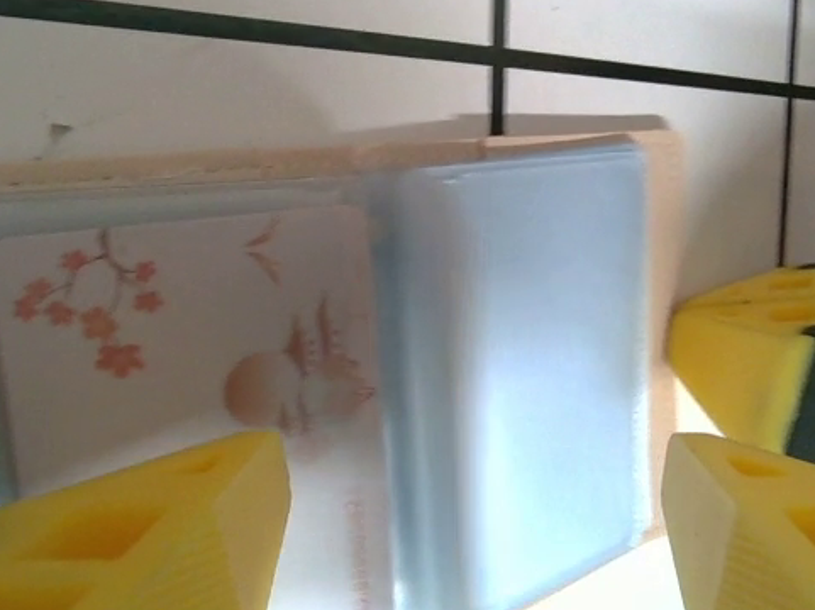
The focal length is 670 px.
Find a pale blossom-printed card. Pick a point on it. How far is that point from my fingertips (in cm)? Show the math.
Where the fingertips would meet: pixel (476, 463), depth ≈ 9.4 cm
Pale blossom-printed card: pixel (151, 338), depth ≈ 10.3 cm
Ahead = object depth - fingertip depth = 10.3 - 9.4 = 0.9 cm
Right of the fingertips ≈ -5.0 cm
Down from the fingertips ≈ -1.6 cm
Straight-line distance = √(ahead² + right² + down²) = √(0.9² + (-5.0)² + (-1.6)²) = 5.3 cm
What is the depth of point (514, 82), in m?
0.142
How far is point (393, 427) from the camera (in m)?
0.125
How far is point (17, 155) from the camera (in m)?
0.099
